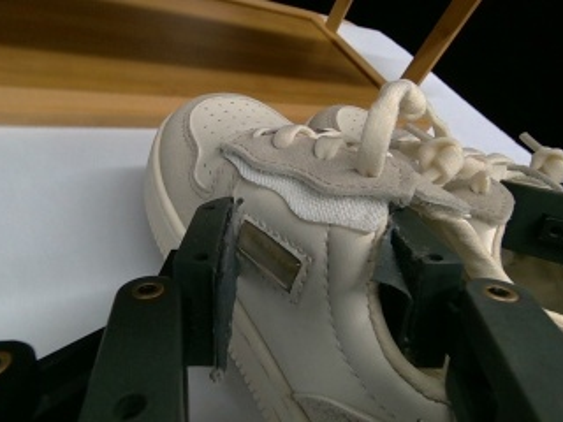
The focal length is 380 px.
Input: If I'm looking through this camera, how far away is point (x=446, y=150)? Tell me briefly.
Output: It's about 12.6 cm away.
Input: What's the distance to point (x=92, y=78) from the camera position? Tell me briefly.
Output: Point (x=92, y=78) sits about 22.7 cm away.
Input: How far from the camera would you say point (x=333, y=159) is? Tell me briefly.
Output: Somewhere near 10.5 cm.
